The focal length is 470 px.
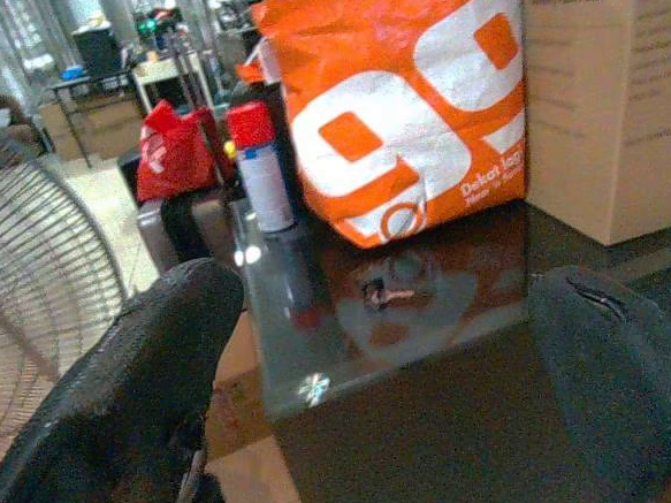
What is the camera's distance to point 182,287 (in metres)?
0.083

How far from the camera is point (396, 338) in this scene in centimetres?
44.9

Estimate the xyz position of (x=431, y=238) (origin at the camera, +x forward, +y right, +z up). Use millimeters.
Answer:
(589, 120, 16)

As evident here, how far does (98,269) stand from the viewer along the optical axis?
461 mm

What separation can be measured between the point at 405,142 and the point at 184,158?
75.9cm

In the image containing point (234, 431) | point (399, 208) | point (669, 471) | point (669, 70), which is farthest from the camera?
point (234, 431)

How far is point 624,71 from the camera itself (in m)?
0.415

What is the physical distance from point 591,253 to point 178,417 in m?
0.521

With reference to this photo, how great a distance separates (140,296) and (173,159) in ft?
3.722

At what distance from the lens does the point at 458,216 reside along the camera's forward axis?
60.5 centimetres

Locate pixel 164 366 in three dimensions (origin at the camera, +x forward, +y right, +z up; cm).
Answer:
(7.0, -2.6, -1.7)

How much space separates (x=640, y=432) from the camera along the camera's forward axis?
0.211ft

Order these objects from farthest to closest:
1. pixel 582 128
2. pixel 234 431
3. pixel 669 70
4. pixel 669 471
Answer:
1. pixel 234 431
2. pixel 582 128
3. pixel 669 70
4. pixel 669 471

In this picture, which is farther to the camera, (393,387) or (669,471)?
(393,387)

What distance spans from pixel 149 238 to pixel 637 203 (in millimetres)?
1038

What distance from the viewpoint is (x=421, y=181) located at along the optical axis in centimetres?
55.9

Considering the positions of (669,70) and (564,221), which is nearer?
(669,70)

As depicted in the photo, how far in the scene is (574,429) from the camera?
0.082 m

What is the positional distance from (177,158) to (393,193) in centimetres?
74.6

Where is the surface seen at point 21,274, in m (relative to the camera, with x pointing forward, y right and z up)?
(0.431, -0.287, -0.021)

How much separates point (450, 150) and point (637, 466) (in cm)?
51.5

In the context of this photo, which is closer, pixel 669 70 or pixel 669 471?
pixel 669 471

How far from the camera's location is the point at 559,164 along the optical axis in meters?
0.540
